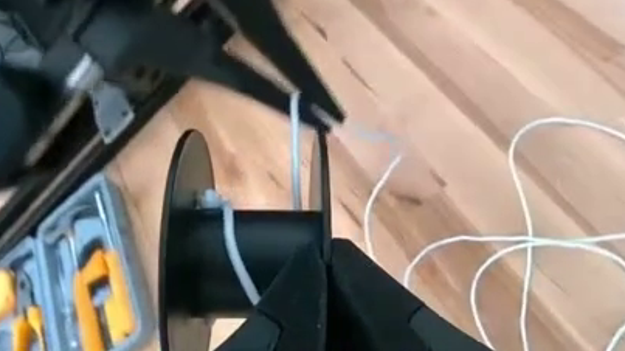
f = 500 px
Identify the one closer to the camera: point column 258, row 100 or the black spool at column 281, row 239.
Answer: black spool at column 281, row 239
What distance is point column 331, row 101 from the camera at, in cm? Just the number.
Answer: 18.3
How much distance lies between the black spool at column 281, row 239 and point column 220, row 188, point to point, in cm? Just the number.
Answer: 38.2
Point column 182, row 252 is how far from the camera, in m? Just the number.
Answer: 0.117
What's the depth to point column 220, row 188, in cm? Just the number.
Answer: 49.2
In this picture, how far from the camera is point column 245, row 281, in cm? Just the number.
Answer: 11.8
